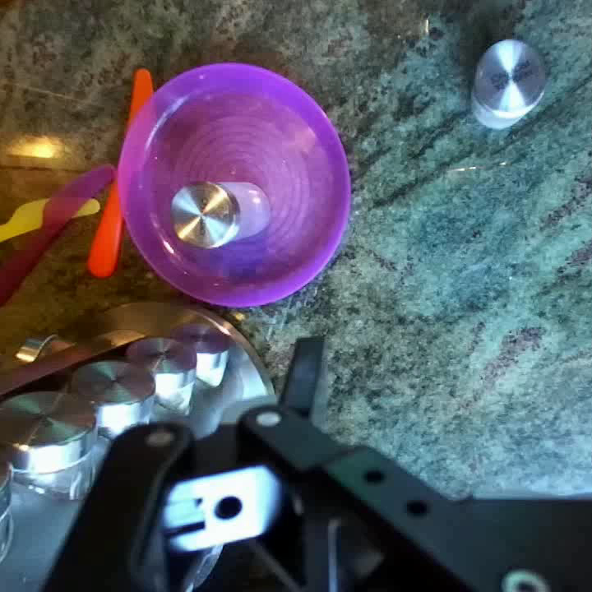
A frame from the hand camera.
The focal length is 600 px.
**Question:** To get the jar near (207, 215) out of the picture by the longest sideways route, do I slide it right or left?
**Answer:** right

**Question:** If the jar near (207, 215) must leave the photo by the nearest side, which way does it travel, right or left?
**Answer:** left

